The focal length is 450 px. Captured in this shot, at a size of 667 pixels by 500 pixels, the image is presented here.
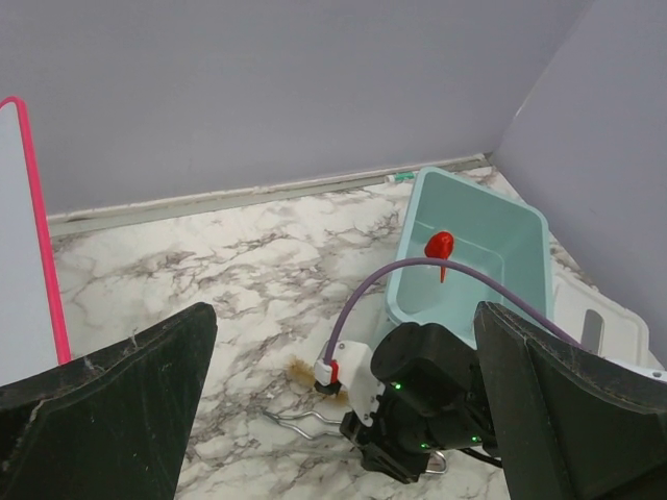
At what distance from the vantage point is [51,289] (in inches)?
12.58

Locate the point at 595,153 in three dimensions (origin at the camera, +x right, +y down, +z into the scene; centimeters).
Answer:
(49.0, -18.0, 80.4)

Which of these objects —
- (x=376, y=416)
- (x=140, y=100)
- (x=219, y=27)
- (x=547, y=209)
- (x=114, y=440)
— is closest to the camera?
(x=114, y=440)

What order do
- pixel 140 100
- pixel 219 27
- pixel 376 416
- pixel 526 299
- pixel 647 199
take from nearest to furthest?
pixel 376 416
pixel 219 27
pixel 140 100
pixel 526 299
pixel 647 199

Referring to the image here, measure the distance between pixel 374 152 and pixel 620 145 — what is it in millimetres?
439

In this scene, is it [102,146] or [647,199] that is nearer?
[102,146]

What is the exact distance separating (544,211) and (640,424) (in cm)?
97.1

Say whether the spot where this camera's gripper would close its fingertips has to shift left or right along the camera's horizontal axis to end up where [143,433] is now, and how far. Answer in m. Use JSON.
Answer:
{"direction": "left", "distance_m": 0.046}

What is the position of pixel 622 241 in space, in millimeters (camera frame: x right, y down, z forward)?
(537, -17, 793)

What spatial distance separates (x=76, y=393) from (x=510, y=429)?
9.7 cm

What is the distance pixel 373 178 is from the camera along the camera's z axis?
2.802 ft

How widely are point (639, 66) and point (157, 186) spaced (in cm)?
79.2

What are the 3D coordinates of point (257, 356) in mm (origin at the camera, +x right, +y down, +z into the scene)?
(-95, 136, 582)

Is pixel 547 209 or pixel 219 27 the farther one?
pixel 547 209

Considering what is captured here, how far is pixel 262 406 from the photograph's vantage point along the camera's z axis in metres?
0.544

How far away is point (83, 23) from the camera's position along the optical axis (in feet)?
1.546

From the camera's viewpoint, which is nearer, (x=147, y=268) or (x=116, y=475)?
(x=116, y=475)

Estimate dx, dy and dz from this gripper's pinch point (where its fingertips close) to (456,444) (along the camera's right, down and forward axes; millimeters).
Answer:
(101, 146, 226)

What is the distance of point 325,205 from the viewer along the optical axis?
0.778 metres

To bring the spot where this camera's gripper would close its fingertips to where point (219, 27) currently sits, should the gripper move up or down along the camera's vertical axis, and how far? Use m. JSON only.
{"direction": "up", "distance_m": 0.276}

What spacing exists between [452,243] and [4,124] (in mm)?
489

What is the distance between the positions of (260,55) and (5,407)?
0.579m

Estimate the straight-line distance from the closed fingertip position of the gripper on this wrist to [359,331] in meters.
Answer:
0.498

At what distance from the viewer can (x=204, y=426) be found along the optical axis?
1.695 ft

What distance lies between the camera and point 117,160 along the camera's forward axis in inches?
24.38

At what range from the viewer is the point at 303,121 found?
27.53 inches

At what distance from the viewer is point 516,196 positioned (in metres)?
0.932
